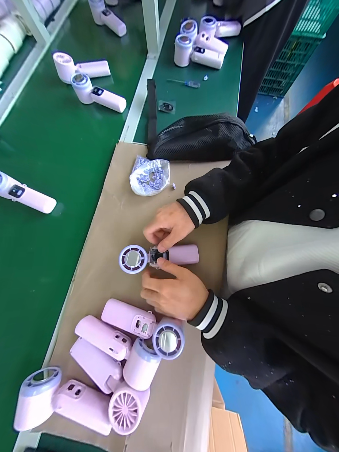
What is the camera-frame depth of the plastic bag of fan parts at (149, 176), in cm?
38.9
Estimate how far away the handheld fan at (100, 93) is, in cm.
46.7
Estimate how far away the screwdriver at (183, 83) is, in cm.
50.5
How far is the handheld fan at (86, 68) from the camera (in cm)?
49.6
